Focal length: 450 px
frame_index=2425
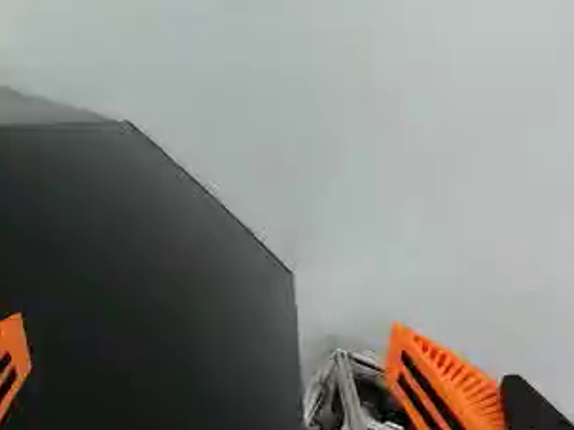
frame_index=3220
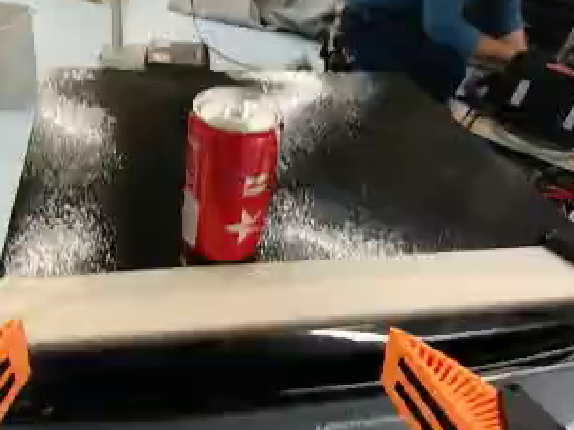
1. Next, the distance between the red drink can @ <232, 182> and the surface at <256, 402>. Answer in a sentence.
I'd say 13.5 centimetres.
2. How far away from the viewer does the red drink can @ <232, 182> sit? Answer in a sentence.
It's about 27.6 centimetres away.
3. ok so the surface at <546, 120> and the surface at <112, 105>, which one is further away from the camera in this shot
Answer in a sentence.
The surface at <546, 120> is the farther one.
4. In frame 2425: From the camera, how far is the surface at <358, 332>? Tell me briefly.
97.7 centimetres from the camera.
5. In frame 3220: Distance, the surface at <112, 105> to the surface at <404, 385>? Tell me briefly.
44.3 centimetres
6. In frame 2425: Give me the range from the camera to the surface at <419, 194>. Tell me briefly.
Roughly 92.9 centimetres.
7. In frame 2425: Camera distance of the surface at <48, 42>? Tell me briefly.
85.3 centimetres from the camera.
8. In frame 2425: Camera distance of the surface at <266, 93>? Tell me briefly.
Estimated at 88.6 centimetres.
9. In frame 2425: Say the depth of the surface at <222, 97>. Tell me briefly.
Around 88.4 centimetres.
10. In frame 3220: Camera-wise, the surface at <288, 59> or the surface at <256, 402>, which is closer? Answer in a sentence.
The surface at <256, 402> is nearer.
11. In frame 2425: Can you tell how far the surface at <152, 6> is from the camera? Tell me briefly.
Roughly 84.9 centimetres.
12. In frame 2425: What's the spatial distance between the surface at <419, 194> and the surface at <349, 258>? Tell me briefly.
18.2 centimetres or so.
